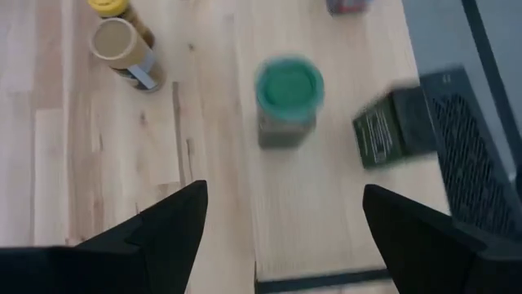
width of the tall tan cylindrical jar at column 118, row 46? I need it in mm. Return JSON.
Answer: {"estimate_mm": 55}
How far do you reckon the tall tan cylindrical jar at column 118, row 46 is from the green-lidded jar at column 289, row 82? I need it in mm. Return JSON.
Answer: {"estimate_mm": 269}
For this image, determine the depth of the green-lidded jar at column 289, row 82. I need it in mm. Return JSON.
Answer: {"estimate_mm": 168}
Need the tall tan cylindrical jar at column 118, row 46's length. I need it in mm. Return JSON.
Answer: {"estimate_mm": 113}
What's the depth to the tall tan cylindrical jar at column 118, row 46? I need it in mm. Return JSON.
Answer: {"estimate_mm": 329}
